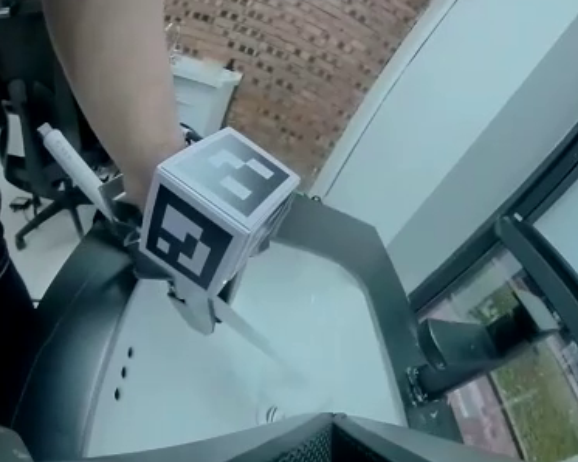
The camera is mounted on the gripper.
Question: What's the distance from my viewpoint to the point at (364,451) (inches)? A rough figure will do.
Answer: 2 in.

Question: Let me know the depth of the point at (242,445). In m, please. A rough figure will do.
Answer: 0.06 m.

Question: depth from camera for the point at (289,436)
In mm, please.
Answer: 65 mm.

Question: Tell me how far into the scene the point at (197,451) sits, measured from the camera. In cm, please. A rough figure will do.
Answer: 5 cm.

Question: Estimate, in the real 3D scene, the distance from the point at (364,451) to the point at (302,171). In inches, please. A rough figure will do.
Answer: 132 in.

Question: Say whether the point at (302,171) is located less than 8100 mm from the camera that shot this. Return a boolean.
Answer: True

